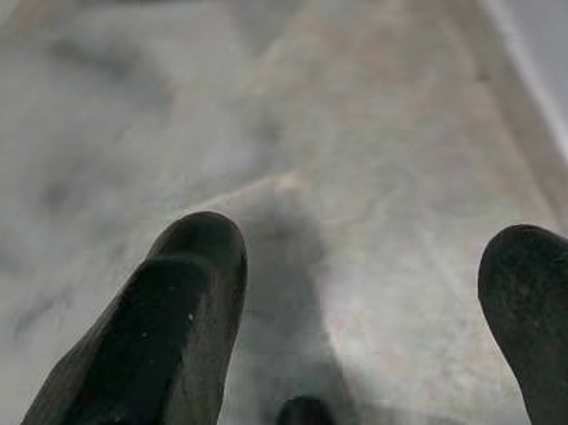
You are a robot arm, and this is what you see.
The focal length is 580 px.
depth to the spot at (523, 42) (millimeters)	676
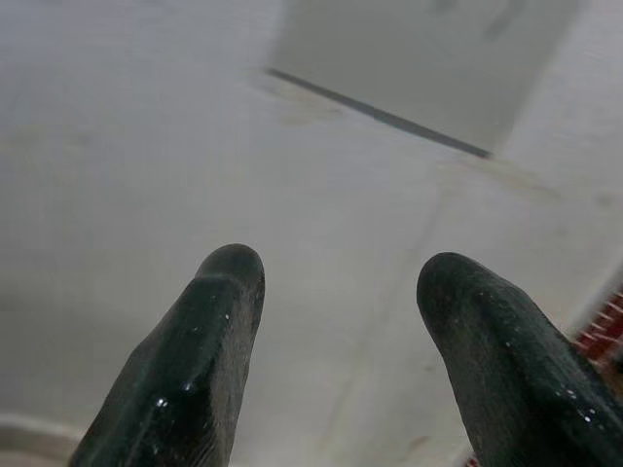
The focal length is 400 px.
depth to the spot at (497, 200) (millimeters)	531
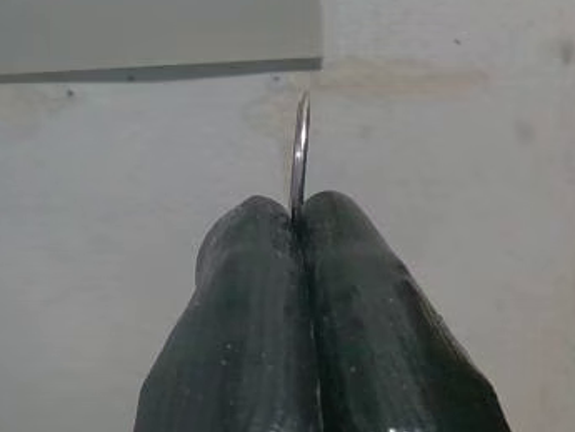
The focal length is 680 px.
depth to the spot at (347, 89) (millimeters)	513
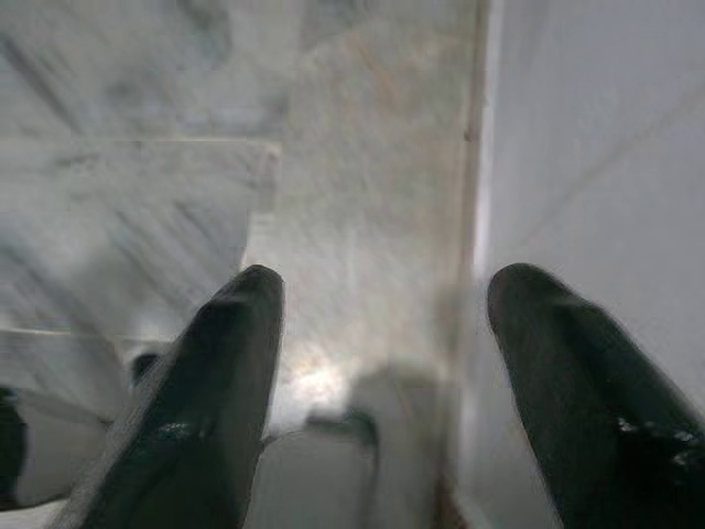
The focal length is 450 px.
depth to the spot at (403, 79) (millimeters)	722
